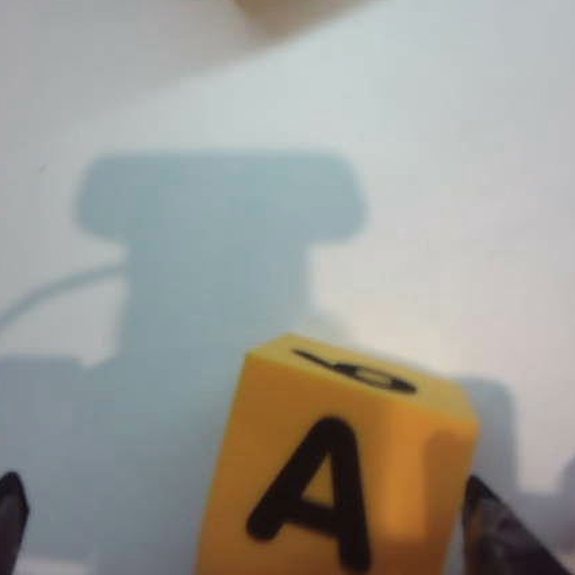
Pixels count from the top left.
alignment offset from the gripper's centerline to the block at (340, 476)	1.7 cm right, then 2.2 cm down
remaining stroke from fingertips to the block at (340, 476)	2.3 cm
